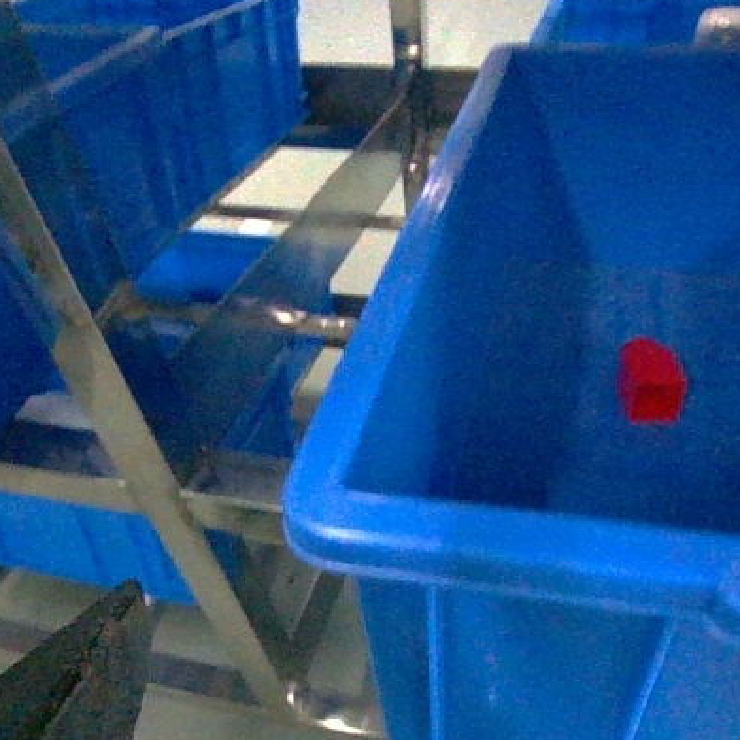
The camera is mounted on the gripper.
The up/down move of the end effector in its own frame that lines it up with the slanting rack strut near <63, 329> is 6.5 cm down.
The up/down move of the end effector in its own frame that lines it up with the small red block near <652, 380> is 13.1 cm down.
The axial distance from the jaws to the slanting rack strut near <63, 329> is 26.1 cm.
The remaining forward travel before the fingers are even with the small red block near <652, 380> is 34.7 cm.
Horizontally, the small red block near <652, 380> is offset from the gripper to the right.
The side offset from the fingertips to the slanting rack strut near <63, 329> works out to 17.3 cm to the left.
